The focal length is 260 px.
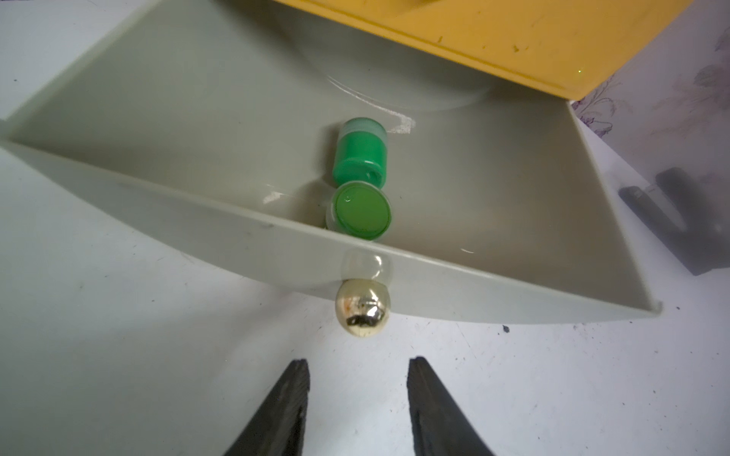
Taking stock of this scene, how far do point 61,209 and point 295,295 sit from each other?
0.454 ft

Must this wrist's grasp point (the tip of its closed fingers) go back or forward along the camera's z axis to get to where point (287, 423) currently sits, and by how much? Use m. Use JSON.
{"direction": "back", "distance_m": 0.025}

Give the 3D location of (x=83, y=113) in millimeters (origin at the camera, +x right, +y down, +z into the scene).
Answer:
(-84, -32, 77)

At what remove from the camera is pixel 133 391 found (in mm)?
119

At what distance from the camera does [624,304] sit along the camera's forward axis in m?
0.104

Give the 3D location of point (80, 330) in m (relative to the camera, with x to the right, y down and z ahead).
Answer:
(-0.135, 0.048, 0.123)

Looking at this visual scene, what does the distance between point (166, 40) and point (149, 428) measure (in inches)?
6.14

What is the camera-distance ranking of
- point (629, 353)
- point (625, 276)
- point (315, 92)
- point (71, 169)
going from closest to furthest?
point (71, 169) → point (625, 276) → point (315, 92) → point (629, 353)

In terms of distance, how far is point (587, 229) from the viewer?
12.4 centimetres

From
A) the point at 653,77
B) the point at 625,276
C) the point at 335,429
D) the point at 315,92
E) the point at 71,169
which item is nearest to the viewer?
the point at 71,169

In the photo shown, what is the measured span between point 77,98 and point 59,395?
121 millimetres

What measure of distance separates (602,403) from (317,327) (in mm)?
204

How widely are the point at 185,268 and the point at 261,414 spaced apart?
111mm

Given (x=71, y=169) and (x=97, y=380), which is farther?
(x=97, y=380)

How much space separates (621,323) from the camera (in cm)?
21.4

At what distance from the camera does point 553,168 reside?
14.6cm

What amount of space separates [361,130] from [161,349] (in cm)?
15.3

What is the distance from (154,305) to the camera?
13.5 centimetres

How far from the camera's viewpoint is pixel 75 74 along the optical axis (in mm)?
75

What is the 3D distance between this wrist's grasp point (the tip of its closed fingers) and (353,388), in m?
0.059

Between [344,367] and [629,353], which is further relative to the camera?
[629,353]

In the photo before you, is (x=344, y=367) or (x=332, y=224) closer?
(x=332, y=224)

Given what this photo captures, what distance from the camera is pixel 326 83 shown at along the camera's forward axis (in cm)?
18.1

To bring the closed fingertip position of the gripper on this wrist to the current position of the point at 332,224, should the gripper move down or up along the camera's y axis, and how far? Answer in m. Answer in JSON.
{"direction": "up", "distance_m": 0.051}

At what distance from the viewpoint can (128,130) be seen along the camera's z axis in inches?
3.53

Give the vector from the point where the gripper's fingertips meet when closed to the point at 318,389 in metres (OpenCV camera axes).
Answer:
(-0.022, 0.033, 0.043)

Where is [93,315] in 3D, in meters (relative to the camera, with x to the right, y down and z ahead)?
(-0.133, 0.042, 0.127)
